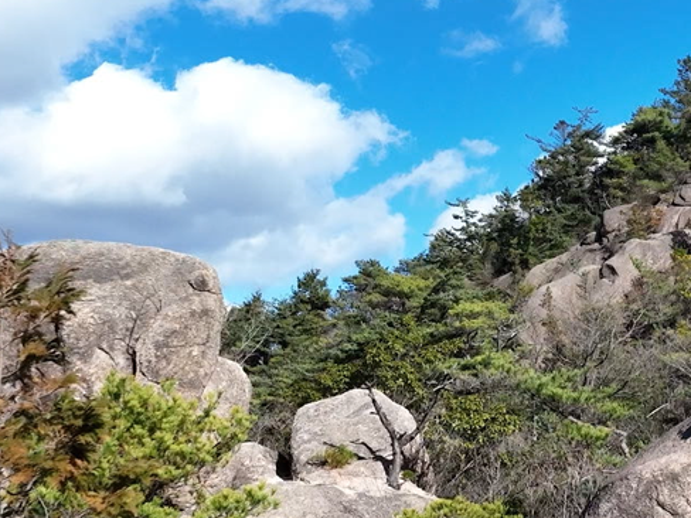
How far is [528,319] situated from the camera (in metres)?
25.1

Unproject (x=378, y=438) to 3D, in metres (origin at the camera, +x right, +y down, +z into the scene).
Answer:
(0.79, 3.75, 19.00)

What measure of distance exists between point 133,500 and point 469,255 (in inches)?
1206

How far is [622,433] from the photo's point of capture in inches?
598

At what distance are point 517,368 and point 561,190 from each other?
23.6m

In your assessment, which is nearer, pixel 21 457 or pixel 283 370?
pixel 21 457

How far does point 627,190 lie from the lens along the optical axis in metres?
35.2

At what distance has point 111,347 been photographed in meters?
15.0

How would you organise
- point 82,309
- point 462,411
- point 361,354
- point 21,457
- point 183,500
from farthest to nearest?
point 361,354 → point 462,411 → point 82,309 → point 183,500 → point 21,457

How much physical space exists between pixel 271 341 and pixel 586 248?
12.1 m

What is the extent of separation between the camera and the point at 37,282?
15216mm

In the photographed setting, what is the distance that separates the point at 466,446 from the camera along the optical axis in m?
17.6

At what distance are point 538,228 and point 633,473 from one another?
90.3 ft

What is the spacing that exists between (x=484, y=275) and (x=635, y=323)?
12681 mm

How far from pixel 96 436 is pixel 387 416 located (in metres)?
13.9

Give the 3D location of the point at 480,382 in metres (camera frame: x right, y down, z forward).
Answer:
(3.04, 2.77, 19.78)

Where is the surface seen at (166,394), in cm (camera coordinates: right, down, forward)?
(-128, 105, 746)

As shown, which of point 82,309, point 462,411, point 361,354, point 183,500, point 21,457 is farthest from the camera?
point 361,354

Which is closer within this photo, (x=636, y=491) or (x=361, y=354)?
(x=636, y=491)

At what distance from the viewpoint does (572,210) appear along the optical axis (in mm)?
38176

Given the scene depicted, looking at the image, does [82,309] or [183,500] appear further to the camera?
[82,309]

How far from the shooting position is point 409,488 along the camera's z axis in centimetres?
1544

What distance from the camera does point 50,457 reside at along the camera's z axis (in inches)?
219
